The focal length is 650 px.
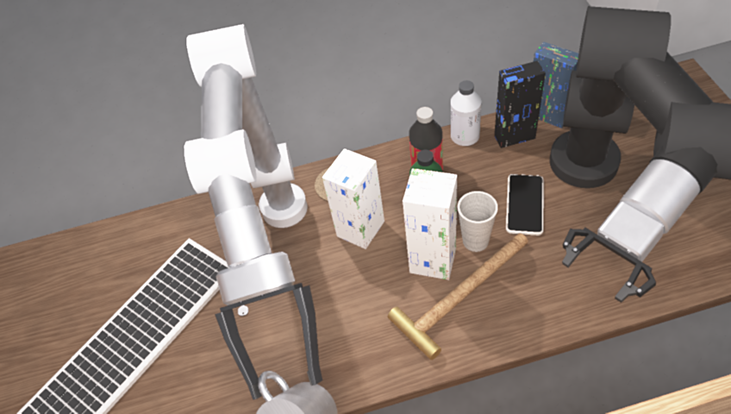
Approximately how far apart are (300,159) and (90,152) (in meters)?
0.804

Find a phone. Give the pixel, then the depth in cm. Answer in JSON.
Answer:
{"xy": [525, 204], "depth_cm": 128.5}

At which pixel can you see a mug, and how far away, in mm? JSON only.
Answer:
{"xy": [295, 398], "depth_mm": 820}

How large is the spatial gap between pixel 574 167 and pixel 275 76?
1.546 metres

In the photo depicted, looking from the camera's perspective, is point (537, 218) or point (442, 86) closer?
point (537, 218)

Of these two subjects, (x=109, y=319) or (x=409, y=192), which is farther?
(x=109, y=319)

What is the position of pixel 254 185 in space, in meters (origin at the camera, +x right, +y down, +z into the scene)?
(-0.208, -0.041, 1.219)

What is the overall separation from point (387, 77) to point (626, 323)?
1576 mm

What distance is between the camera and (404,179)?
4.481 feet

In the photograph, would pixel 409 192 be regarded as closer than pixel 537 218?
Yes

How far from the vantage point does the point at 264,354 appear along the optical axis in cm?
116.1

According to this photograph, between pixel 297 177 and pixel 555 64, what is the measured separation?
0.578 metres

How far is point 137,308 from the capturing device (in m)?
1.227

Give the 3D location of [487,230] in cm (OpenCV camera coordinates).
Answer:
(22.2, 4.3, 118.2)

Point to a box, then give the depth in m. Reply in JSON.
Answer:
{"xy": [518, 103], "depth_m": 1.293}

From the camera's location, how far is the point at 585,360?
1.745m

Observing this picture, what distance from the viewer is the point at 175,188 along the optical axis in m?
2.266

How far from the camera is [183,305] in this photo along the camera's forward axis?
4.001 ft

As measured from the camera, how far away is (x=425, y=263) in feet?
3.893

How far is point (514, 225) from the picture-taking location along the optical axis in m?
1.259

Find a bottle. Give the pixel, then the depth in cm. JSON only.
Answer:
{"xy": [465, 115], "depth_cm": 132.9}
